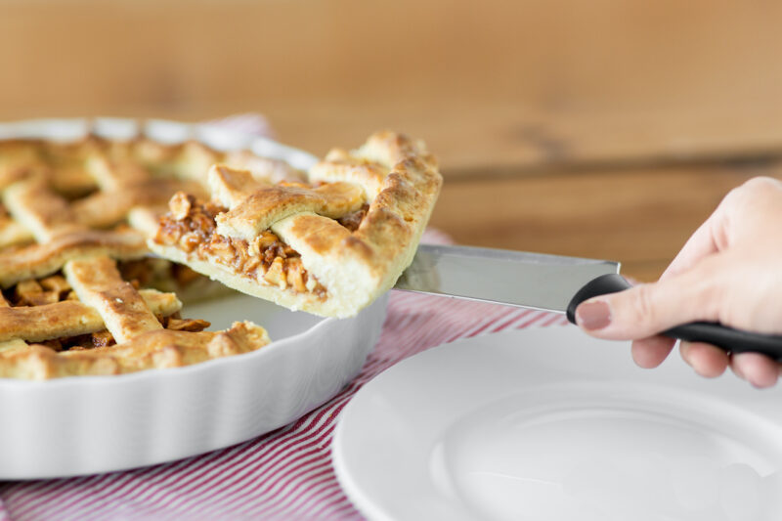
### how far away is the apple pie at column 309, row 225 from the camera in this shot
roughly 60.0 cm

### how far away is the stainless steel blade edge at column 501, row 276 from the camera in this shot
roughly 60.2 cm

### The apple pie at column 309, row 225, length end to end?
roughly 12.3 cm

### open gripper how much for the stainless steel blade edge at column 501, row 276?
roughly 2.3 cm

